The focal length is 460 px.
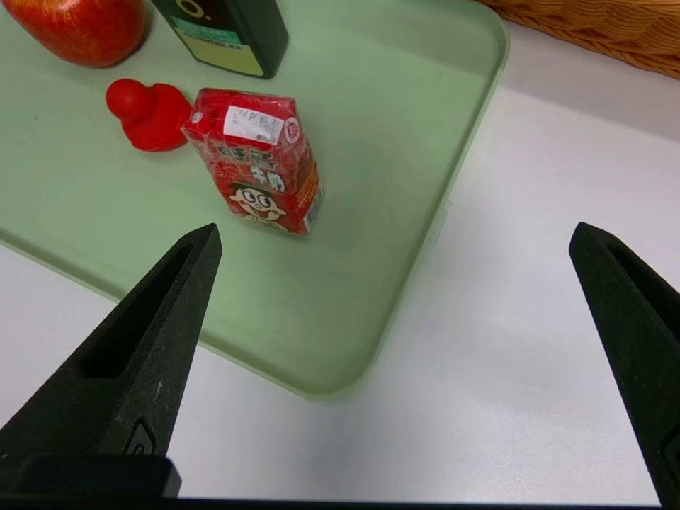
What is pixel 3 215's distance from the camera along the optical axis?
0.318m

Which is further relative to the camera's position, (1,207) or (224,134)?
(1,207)

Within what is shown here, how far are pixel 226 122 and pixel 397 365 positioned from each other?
159 mm

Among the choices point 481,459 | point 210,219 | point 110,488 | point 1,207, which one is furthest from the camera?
point 1,207

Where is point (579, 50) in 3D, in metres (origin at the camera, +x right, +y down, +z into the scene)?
(0.155, -0.132, 0.290)

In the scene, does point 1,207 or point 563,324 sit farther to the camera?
point 1,207

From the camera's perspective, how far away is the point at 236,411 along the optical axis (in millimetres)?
270

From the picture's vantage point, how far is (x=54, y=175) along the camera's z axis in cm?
31.9

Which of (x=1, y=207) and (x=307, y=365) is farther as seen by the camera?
(x=1, y=207)

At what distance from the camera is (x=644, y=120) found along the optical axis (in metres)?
0.275

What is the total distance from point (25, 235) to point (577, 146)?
14.27 inches

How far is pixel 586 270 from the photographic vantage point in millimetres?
110

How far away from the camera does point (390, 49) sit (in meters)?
0.305

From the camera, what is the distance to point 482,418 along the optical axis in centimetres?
25.1

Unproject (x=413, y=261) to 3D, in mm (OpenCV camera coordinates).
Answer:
(44, 4, 273)

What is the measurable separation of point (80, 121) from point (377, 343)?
0.842ft

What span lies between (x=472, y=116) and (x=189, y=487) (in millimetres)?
280

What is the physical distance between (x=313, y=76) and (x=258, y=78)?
3.8 centimetres

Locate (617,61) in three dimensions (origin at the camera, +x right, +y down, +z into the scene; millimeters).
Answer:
(177, -123, 285)

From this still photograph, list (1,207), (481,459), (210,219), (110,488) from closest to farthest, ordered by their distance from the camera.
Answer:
(110,488) < (481,459) < (210,219) < (1,207)

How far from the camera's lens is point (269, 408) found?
0.268 meters

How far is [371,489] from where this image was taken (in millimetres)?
251

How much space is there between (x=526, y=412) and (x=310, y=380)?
0.400 feet
